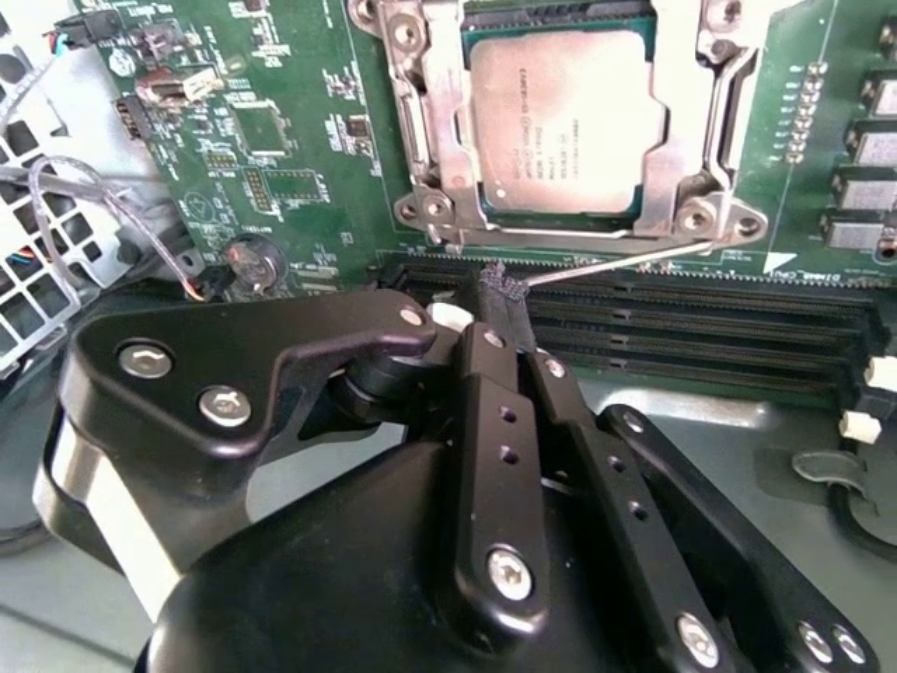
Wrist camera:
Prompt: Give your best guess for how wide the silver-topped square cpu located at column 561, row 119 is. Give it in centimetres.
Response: 4.4 centimetres

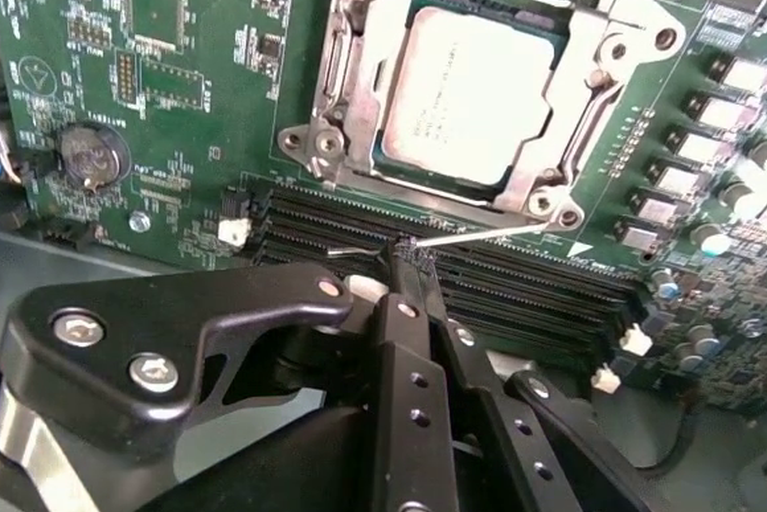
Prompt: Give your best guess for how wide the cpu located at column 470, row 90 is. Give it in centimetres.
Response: 4.3 centimetres

